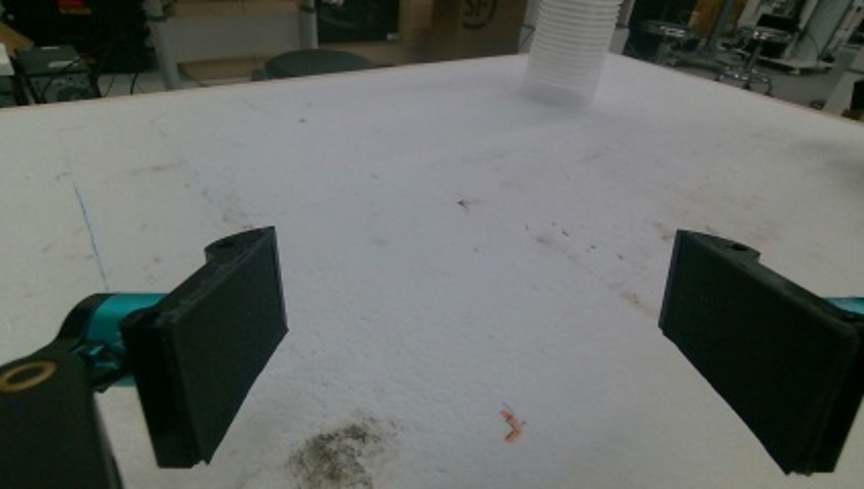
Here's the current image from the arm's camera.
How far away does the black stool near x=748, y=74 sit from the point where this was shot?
About 3.083 metres.
